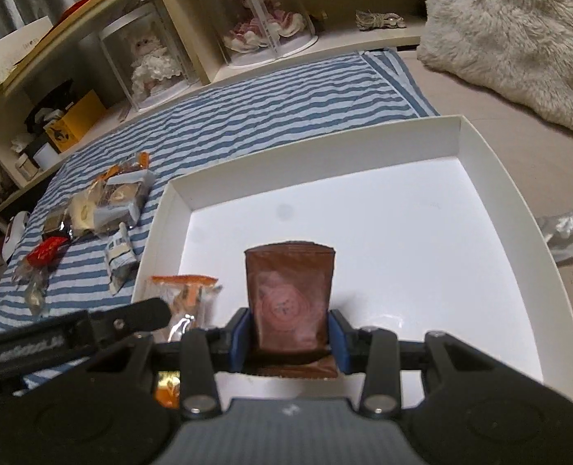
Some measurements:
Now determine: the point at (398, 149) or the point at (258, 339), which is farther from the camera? The point at (398, 149).
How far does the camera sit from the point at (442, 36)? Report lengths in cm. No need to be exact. 35 centimetres.
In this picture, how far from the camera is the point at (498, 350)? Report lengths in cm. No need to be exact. 17 centimetres.
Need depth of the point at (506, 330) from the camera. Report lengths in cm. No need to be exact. 18 centimetres.
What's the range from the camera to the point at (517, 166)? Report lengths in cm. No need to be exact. 27 centimetres.
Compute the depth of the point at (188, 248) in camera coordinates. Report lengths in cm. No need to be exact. 32 centimetres.
